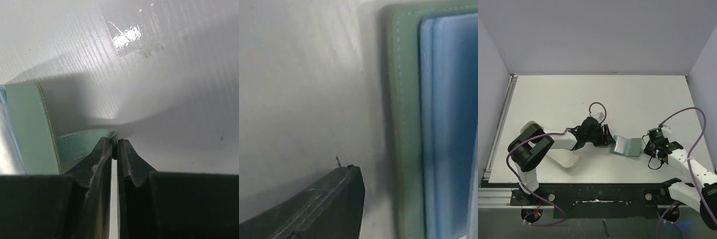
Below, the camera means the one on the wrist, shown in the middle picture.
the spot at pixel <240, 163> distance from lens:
5.2 in.
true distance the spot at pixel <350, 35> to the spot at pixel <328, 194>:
2.1 in.
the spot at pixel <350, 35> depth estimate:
5.6 in.
